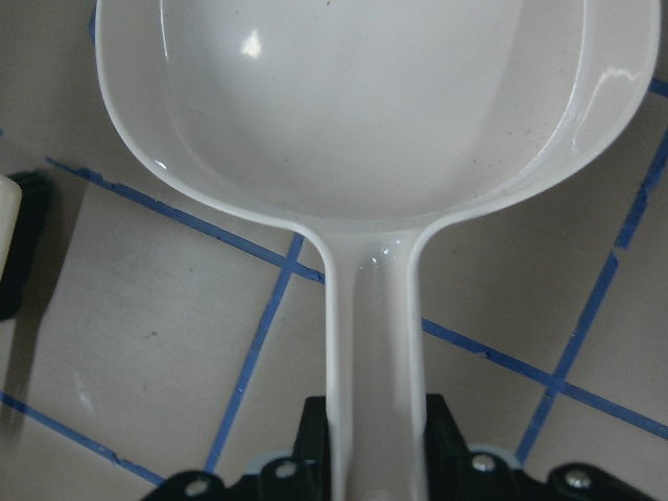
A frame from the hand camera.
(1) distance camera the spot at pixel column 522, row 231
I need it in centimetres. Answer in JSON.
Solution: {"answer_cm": 38.7}
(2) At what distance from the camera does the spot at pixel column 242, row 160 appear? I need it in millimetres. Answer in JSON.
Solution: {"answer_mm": 236}
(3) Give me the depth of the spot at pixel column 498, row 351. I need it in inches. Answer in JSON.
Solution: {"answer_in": 15.7}
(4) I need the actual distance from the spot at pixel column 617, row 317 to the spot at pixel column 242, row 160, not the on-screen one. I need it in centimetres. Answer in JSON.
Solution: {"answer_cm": 31.8}
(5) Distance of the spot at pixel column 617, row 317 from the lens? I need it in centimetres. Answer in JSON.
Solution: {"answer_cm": 38.1}
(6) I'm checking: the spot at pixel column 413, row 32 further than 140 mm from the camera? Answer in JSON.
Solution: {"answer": true}
